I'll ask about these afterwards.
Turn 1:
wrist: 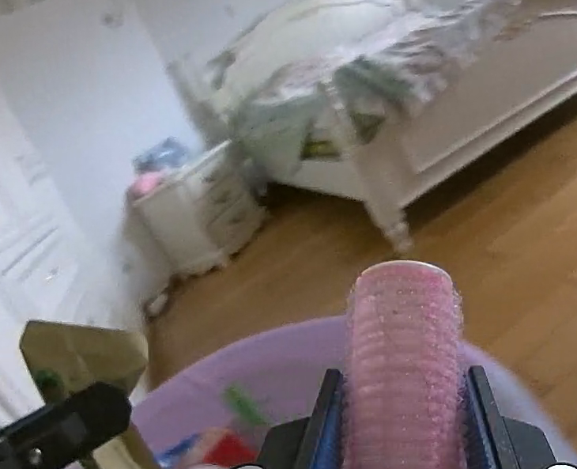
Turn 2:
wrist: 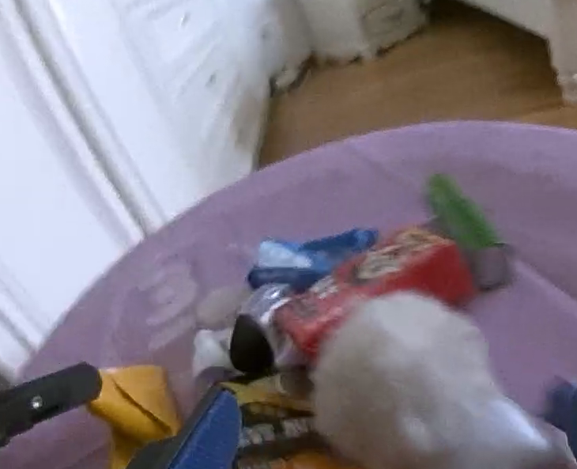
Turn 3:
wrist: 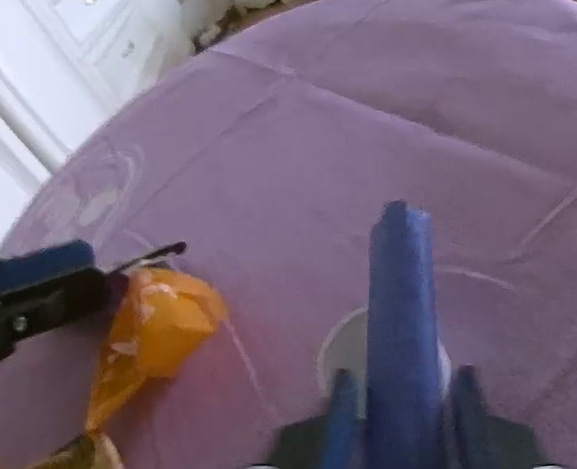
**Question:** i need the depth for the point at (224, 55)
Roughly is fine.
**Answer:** 42cm

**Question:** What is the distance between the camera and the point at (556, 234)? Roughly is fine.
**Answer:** 14cm

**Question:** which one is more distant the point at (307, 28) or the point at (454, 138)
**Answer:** The point at (307, 28)

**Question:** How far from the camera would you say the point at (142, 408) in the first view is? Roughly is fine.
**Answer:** 57cm

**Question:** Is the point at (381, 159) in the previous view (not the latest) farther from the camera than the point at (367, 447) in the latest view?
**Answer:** Yes

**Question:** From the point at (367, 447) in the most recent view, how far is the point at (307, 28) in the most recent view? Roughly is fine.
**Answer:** 34cm

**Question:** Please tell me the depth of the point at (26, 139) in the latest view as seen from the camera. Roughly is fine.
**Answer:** 81cm

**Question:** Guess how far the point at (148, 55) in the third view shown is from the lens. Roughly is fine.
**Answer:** 172cm

